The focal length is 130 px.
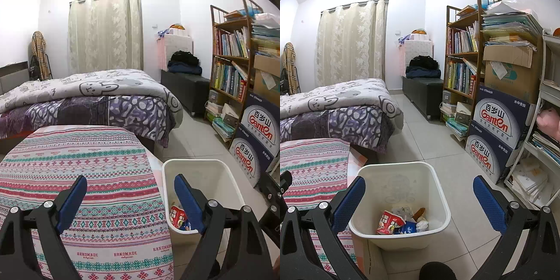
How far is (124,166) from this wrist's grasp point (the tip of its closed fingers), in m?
0.233

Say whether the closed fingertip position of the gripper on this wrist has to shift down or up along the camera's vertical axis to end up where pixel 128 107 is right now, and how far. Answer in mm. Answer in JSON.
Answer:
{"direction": "up", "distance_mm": 184}

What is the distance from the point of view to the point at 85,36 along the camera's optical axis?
5.898 ft

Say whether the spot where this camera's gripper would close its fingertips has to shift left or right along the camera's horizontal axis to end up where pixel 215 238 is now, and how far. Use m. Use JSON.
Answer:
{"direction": "right", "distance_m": 0.048}

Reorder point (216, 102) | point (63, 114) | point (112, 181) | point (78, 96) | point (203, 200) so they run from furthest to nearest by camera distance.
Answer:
point (216, 102) → point (78, 96) → point (63, 114) → point (112, 181) → point (203, 200)

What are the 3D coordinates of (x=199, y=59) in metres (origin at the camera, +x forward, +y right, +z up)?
(1.546, 0.900, 1.190)

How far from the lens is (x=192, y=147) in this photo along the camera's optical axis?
875 millimetres

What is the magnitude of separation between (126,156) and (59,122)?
1.389ft

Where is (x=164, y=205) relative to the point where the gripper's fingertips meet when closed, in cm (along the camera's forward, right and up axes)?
(13.2, 6.4, -10.4)

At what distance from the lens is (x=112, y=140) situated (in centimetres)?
46.0

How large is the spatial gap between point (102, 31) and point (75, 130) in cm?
242.4

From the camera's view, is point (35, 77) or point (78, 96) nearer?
point (78, 96)

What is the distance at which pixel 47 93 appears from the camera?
0.612 metres

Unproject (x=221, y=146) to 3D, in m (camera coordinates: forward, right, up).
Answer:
(0.891, 0.635, -0.046)

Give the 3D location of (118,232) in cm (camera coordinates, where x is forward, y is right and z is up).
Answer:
(20.5, -3.8, -17.6)

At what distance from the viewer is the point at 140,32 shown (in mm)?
1857

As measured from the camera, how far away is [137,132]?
59.8 centimetres

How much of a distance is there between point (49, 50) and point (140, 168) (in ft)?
10.063

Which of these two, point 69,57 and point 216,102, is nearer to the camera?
point 216,102

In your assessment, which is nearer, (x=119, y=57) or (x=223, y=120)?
(x=223, y=120)

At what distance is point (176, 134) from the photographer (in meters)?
1.013

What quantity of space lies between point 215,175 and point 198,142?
1.902 ft

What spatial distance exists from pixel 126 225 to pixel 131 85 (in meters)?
0.576

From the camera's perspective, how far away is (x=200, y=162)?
0.382 metres

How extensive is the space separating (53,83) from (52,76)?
4.336 feet

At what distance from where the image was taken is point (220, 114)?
98.3 centimetres

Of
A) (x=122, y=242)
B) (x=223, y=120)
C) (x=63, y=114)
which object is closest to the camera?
(x=122, y=242)
